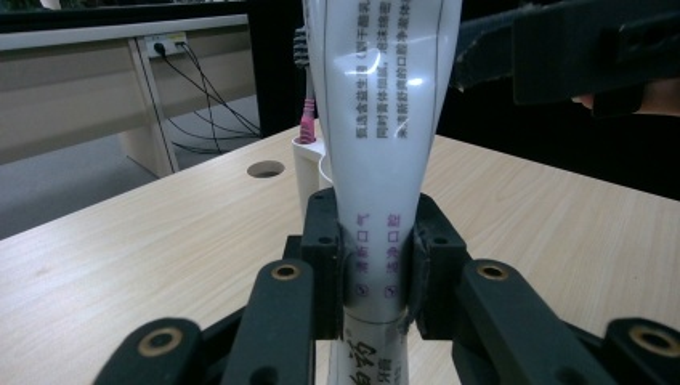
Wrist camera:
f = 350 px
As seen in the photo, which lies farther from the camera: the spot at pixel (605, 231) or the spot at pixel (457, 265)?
the spot at pixel (605, 231)
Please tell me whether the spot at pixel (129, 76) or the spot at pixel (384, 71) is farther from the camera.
the spot at pixel (129, 76)
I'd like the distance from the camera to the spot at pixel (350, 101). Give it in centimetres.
about 6.4 cm
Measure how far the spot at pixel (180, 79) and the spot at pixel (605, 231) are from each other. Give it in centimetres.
about 154.3 cm
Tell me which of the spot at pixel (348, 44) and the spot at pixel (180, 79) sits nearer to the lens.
the spot at pixel (348, 44)
